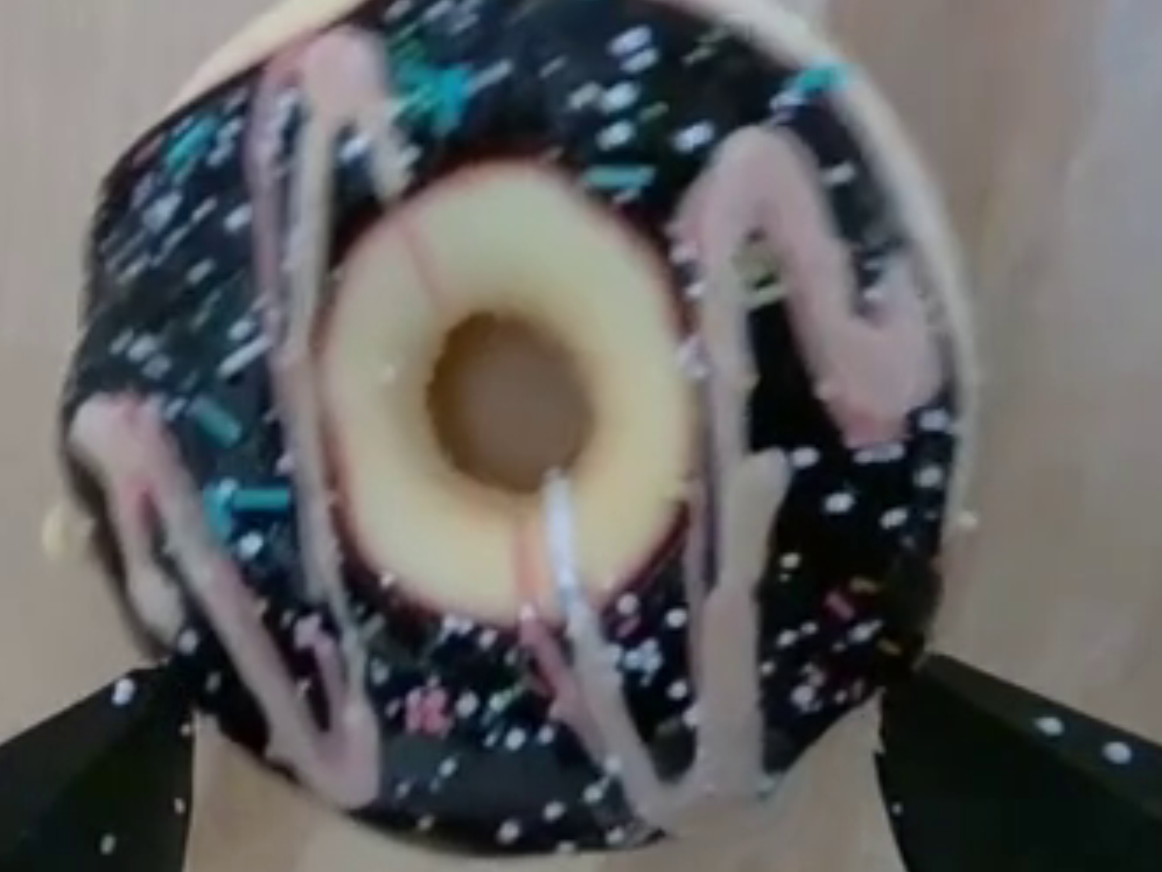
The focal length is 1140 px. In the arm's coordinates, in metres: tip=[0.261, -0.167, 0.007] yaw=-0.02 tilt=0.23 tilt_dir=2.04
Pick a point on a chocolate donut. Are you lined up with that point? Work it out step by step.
Chocolate donut: pixel (512, 390)
Spot straight below the gripper: (527, 687)
Error right in the picture ≈ -0.002 m
Error up in the picture ≈ 0.029 m
Picture right, in the arm's axes = (cos(yaw), sin(yaw)) = (cos(-0.02), sin(-0.02)) = (1.000, -0.020)
Picture up, in the arm's axes = (-sin(yaw), cos(yaw)) = (0.020, 1.000)
Move = error right · picture right + error up · picture up = -0.002 · (1.000, -0.020) + 0.029 · (0.020, 1.000) = (-0.001, 0.029) m
New position = tip + move = (0.261, -0.167) + (-0.001, 0.029) = (0.260, -0.138) m
Distance to move = √((-0.001)² + 0.029²) = 0.029 m
Lined up (within 0.02 m)? 0.029 ≥ 0.02, so no
